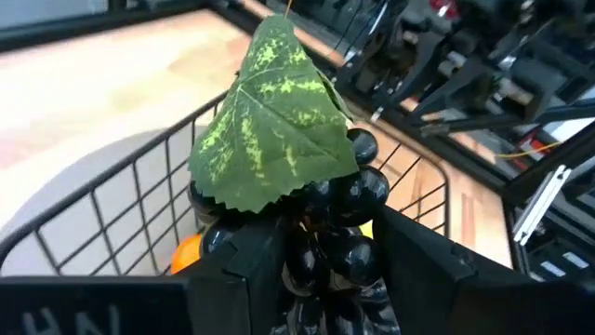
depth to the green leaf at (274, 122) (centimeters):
9
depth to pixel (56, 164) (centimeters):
30
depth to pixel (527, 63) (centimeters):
29
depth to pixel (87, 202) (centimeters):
29
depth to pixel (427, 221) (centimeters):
49
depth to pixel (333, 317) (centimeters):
10
